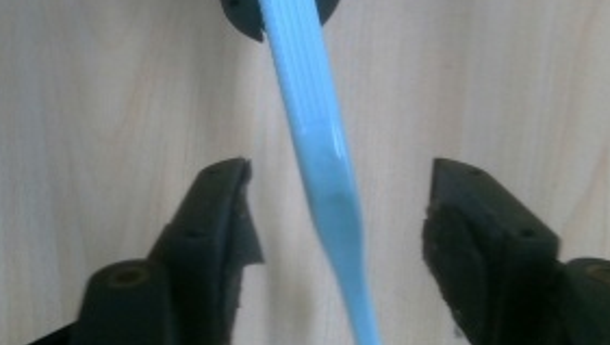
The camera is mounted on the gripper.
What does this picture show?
A long light blue handle, possibly a toothbrush, lies between two black gripper fingers over a pale wood-grain surface, with part of a dark rounded object at the top.
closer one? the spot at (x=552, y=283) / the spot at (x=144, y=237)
That's the spot at (x=552, y=283).
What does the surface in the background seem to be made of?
Wood or wood-look laminate
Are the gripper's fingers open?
Yes, they are apart.
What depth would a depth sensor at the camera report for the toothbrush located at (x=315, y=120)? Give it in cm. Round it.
About 9 centimeters from the camera.
